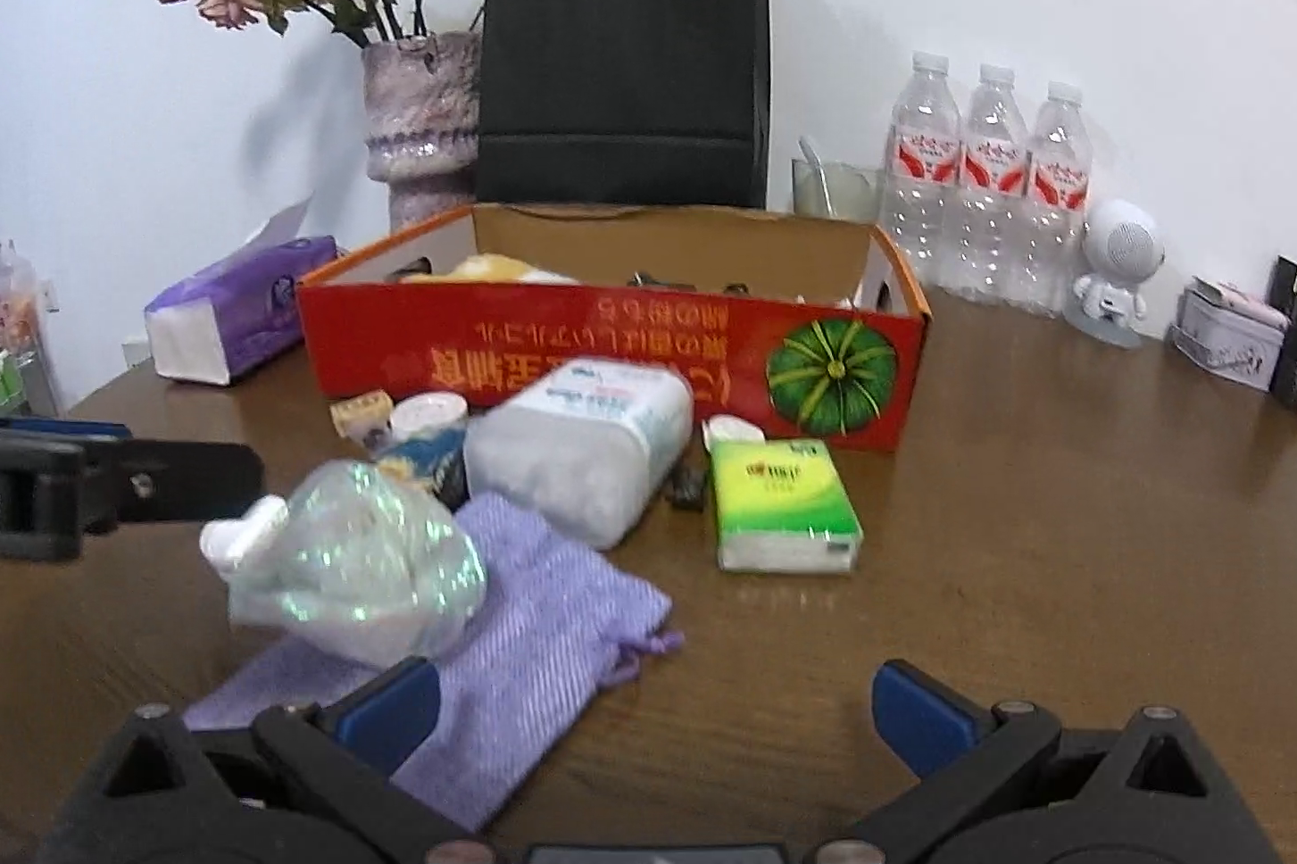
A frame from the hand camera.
Seen in the photo, is the green tissue pack at pixel column 781, row 502 positioned left or right of the lilac drawstring pouch at pixel column 563, row 627?
Options: left | right
Answer: right
When the white container at pixel column 583, row 449 is moved to the lilac drawstring pouch at pixel column 563, row 627, is the motion up or down in the image?
Options: up | down
Answer: down
Judging by the photo, is the box at pixel column 826, row 364 more to the left or more to the right than the white container at pixel column 583, row 449?
Options: right | left
Answer: right
Is the green tissue pack at pixel column 781, row 502 narrow enough for fingers limited to a 3 inches opening?
Options: No | Yes
Answer: Yes
With respect to the image's vertical axis, is the lilac drawstring pouch at pixel column 563, row 627 displaced down or up from the box at pixel column 826, row 364?
Options: down | up
Answer: down
To get to the box at pixel column 826, row 364, does the green tissue pack at pixel column 781, row 502 need to travel up or down in the frame?
Options: up | down
Answer: up
